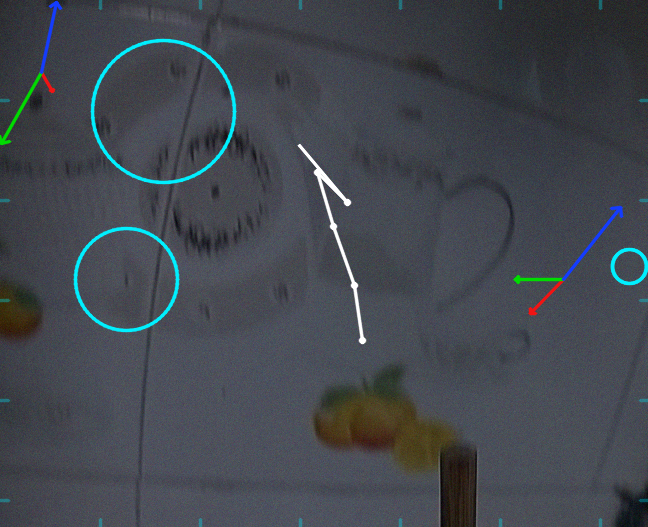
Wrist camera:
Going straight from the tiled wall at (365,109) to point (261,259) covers 9.6 cm.
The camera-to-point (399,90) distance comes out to 31.6 cm.
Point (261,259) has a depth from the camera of 31.4 cm.
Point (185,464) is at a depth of 32.0 cm.
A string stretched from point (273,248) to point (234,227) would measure 2.4 cm.
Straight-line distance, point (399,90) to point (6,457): 29.7 cm.
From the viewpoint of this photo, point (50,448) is 29.9 cm away.
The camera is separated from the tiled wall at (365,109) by 31.4 cm.
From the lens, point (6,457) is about 29.3 cm away.
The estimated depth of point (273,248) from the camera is 31.5 cm.
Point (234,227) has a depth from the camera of 30.8 cm.
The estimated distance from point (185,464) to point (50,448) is 8.1 cm.
